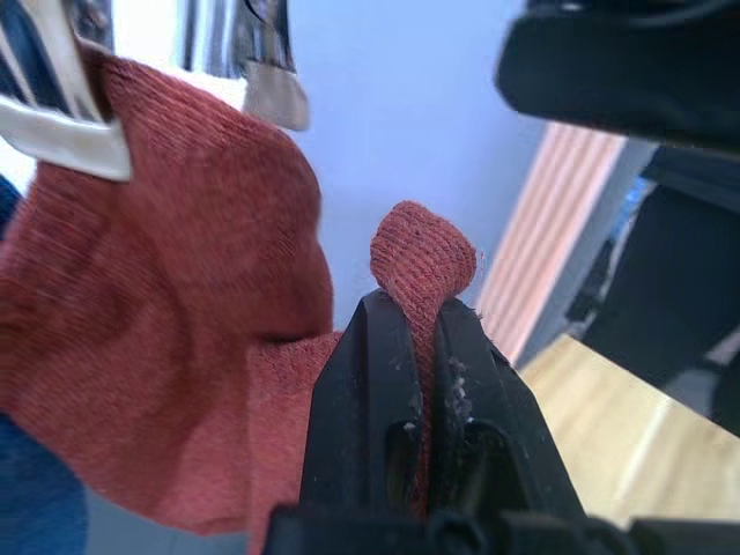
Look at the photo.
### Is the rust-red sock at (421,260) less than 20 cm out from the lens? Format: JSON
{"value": true}

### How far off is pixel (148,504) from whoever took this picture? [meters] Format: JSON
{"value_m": 0.114}

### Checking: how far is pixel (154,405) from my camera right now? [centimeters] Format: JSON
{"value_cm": 10.5}

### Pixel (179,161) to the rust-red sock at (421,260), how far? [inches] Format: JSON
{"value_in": 1.8}

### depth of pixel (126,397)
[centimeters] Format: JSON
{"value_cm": 10.2}

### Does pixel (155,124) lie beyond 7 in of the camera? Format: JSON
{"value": false}

